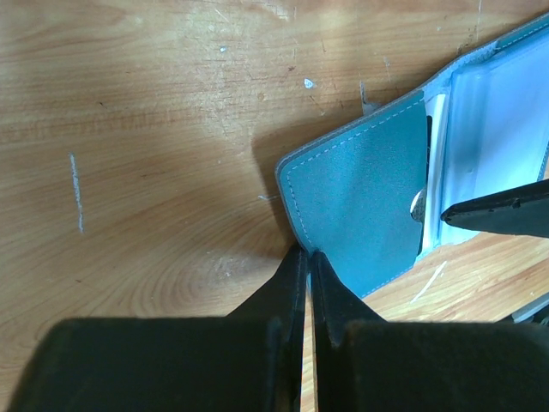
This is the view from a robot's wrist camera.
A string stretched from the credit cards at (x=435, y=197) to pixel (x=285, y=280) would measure nine centimetres.
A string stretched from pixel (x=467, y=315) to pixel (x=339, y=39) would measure twenty-six centimetres.
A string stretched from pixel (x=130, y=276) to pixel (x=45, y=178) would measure four centimetres.
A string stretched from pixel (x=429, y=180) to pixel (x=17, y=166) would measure fourteen centimetres.
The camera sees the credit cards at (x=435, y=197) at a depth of sixteen centimetres.
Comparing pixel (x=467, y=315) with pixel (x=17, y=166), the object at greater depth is pixel (x=467, y=315).
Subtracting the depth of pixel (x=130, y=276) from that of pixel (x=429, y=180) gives three centimetres.
